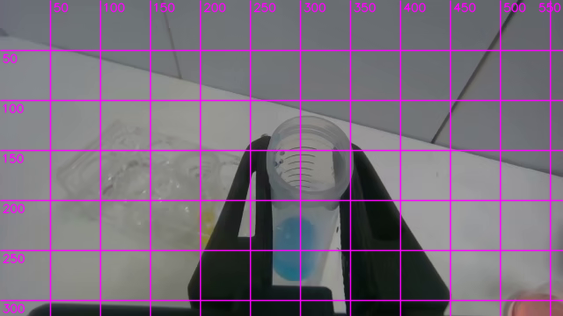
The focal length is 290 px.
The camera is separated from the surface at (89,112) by 16.6 in.
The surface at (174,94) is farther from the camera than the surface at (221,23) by 2.9 in.
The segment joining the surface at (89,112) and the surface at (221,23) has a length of 9.3 in.
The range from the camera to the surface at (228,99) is 17.5 in.
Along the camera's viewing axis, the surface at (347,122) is 16.4 in out.
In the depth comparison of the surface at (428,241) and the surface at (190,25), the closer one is the surface at (428,241).
